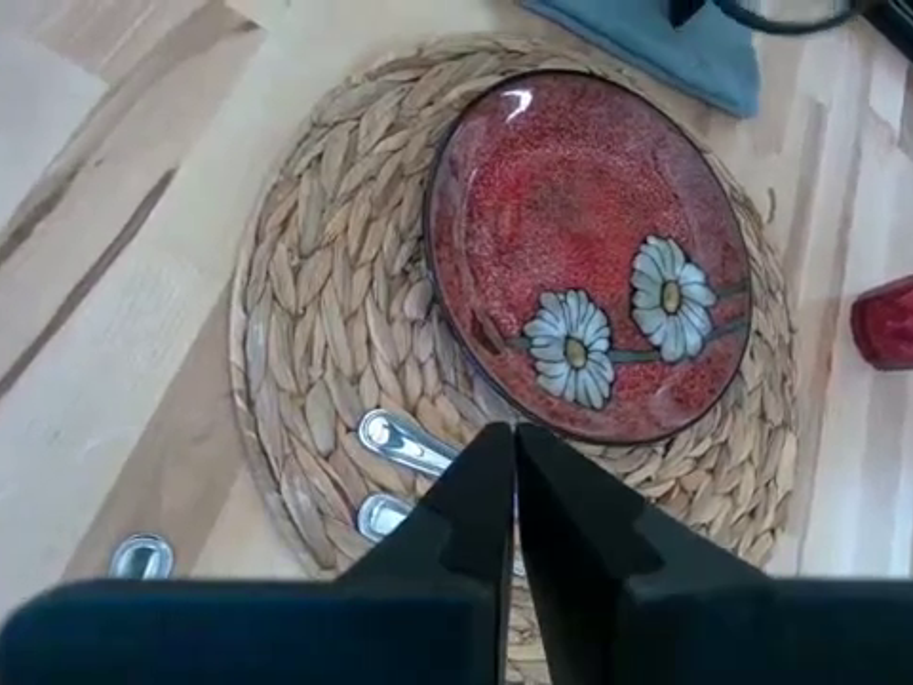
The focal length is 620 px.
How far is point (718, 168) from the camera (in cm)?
43.0
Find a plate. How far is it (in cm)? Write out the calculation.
Location: (586, 244)
Edge pixels: (479, 96), (695, 419)
Apparent span = sqrt((695 - 479)**2 + (419 - 96)**2) = 389 px
Real span ~ 20.8 cm
Distance from the camera = focal length * real span / apparent span = 620 * 20.8 / 389 = 33.2 cm
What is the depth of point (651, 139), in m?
0.38
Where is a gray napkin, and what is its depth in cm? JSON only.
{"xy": [700, 58], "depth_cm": 43.0}
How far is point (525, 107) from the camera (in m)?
0.34
